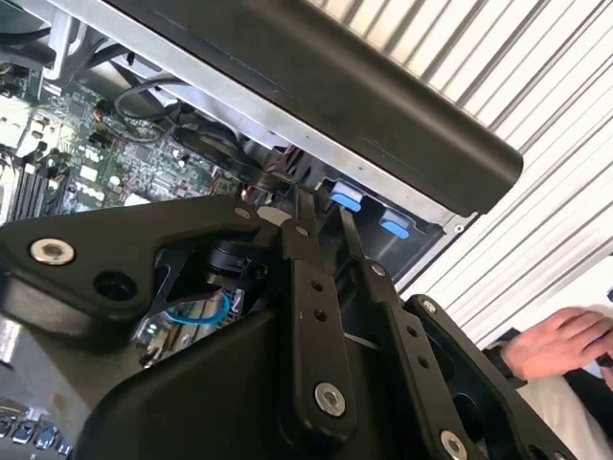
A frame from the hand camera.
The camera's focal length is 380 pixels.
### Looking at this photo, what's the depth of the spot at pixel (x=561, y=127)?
Approx. 325 mm.

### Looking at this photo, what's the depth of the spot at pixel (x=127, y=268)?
Approx. 72 mm.

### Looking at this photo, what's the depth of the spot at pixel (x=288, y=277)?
Approx. 95 mm.

